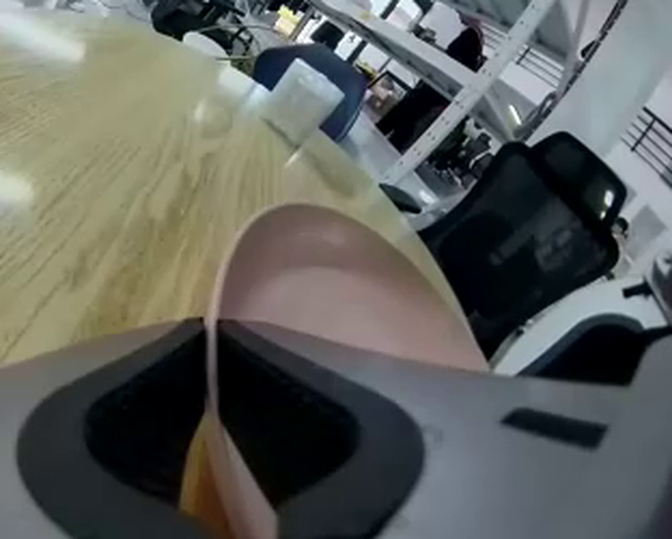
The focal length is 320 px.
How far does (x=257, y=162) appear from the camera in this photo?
279 millimetres

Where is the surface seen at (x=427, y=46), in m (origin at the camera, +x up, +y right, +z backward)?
(0.697, 0.359, -0.969)

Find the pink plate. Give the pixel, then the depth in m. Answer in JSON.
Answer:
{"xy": [347, 279], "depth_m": 0.212}

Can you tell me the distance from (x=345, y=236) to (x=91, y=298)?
5.68 inches

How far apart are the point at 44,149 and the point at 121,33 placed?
0.24 metres

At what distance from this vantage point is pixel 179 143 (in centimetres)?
20.7

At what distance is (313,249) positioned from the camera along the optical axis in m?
0.19

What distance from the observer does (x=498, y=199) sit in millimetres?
1171

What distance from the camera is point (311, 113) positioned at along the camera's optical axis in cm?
34.5

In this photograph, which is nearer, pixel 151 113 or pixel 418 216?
pixel 151 113

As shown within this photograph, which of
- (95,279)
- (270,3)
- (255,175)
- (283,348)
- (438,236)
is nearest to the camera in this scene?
(283,348)

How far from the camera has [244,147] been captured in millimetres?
279

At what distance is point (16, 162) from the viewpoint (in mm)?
97

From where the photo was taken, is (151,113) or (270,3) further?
(270,3)

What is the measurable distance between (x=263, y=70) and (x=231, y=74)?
2.573 feet

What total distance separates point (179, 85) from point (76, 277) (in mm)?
245

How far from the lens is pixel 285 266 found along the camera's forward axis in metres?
0.18

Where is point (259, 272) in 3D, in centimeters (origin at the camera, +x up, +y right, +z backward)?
(-0.2, -3.6, -16.1)
